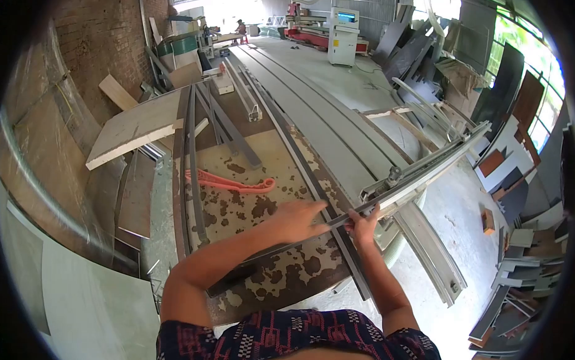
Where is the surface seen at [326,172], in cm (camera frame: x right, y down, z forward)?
(14.9, -2.7, 72.0)

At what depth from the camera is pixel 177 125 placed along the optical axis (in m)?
0.955

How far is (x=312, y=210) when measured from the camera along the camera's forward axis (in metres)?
0.374

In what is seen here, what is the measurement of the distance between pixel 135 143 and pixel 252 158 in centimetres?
85.5

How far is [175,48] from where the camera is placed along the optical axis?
258.1 cm

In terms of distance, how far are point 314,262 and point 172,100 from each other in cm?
148.5

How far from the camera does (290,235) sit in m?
0.340

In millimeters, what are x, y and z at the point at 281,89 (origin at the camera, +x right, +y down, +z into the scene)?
(-42, -608, 1189)

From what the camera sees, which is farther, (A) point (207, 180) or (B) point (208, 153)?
(B) point (208, 153)

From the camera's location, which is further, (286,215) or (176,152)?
(176,152)

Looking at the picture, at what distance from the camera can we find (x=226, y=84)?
3.970 feet

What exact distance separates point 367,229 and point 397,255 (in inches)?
48.55

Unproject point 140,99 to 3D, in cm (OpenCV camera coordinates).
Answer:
(-220.8, -117.2, 203.0)

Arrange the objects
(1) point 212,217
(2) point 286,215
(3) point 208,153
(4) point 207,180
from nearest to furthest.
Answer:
1. (2) point 286,215
2. (1) point 212,217
3. (4) point 207,180
4. (3) point 208,153

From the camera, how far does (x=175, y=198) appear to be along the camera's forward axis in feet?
2.053

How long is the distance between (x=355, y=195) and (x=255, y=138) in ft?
1.596

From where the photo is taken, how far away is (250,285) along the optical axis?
0.459 metres

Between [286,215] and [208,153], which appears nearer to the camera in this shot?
[286,215]

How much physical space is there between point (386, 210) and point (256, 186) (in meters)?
0.478

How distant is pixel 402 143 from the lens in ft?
7.693

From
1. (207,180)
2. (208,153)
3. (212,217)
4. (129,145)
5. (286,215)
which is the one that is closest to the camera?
(286,215)

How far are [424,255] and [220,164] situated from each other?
0.923 meters

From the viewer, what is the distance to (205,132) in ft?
2.831
